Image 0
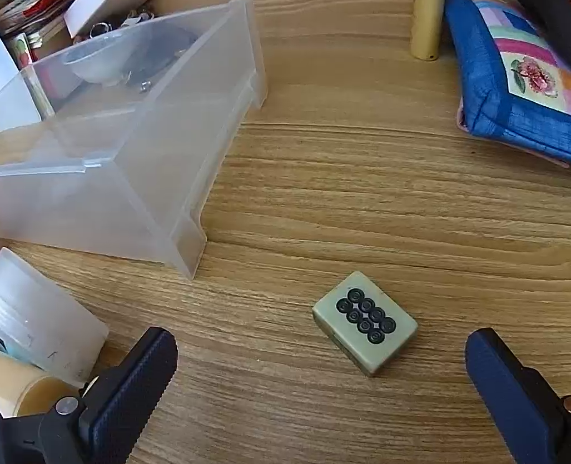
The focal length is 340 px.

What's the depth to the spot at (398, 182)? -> 17.7 cm
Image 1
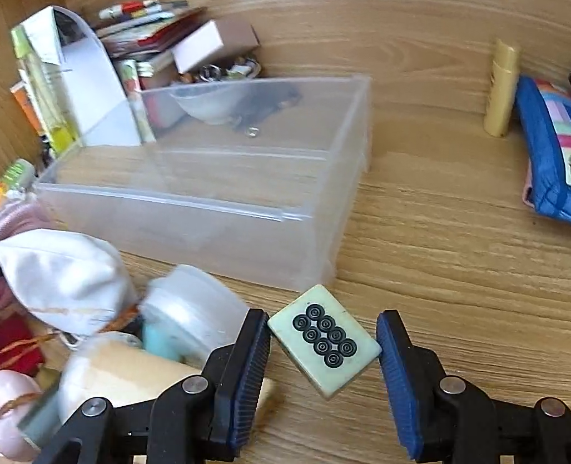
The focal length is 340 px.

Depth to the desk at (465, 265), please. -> 20.6 cm
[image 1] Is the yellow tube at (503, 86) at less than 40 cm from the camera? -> yes
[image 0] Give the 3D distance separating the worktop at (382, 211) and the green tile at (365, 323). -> 6.8 cm
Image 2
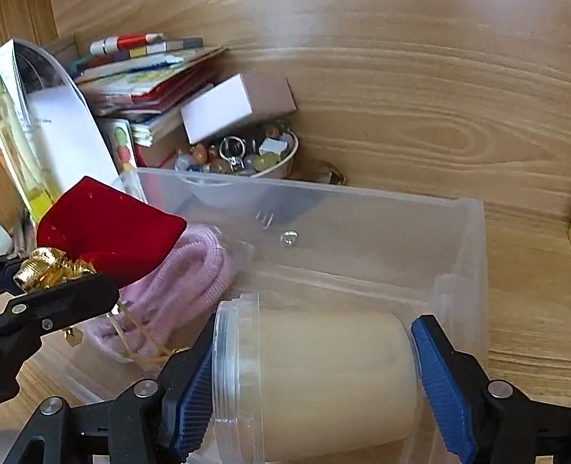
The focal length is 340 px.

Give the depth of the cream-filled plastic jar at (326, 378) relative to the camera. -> 9.3 cm
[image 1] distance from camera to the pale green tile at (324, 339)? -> 10.8 cm
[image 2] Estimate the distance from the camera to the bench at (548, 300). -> 19.1 cm
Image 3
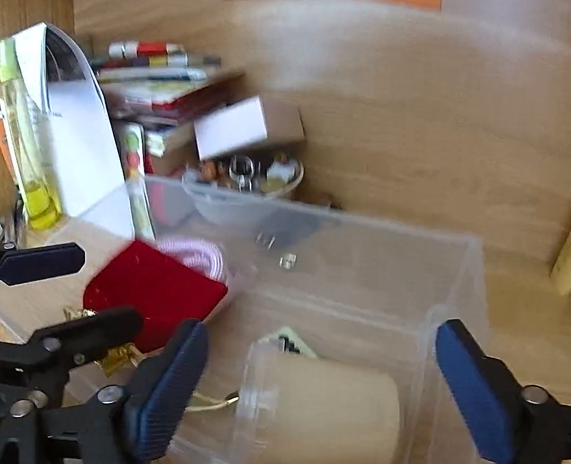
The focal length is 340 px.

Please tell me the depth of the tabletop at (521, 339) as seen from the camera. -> 20.7 cm
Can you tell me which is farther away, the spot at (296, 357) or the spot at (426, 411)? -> the spot at (426, 411)
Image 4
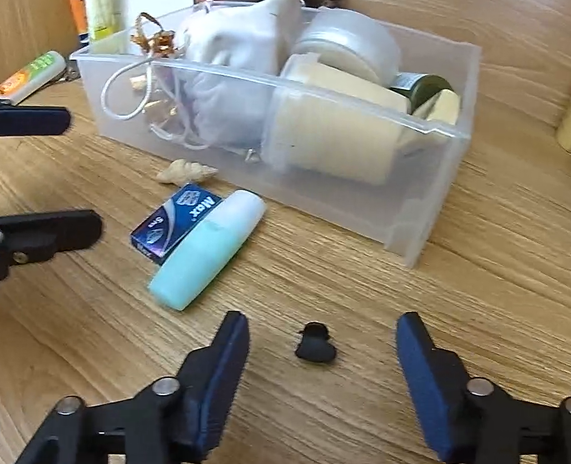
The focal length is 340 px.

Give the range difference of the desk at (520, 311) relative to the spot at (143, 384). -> 2.1 cm
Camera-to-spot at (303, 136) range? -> 14.6 cm
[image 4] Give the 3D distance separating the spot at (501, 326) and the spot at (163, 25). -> 33.2 cm
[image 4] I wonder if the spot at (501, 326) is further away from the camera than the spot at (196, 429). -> yes
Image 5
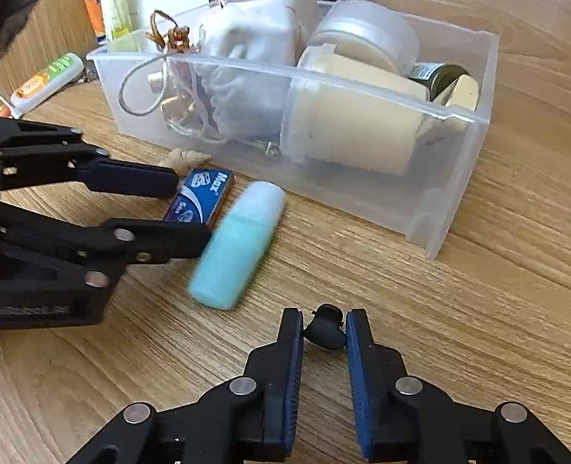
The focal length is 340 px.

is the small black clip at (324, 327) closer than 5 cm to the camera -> no
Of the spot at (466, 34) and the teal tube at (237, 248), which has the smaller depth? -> the teal tube at (237, 248)
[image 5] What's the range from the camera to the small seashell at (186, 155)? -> 20.4 cm
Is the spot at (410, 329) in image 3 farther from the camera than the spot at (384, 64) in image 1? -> no
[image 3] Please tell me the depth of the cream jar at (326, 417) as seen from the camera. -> 11.7 cm
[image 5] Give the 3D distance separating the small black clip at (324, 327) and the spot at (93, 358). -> 10.4 cm
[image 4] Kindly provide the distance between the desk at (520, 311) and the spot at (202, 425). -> 15.8 cm
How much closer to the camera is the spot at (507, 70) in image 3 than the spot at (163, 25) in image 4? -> 3.5 cm
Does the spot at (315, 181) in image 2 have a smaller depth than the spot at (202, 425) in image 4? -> no
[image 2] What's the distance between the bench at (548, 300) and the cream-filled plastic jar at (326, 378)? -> 20.3 cm
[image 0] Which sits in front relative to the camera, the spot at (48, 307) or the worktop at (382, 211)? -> the spot at (48, 307)
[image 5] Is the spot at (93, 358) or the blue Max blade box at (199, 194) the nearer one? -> the spot at (93, 358)
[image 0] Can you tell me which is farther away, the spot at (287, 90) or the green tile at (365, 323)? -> the spot at (287, 90)
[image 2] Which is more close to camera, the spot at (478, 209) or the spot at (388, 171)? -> the spot at (478, 209)
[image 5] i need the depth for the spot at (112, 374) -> 12.6 cm
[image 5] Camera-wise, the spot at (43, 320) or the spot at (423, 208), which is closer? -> the spot at (43, 320)
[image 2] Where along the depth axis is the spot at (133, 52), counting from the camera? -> 27.6 cm
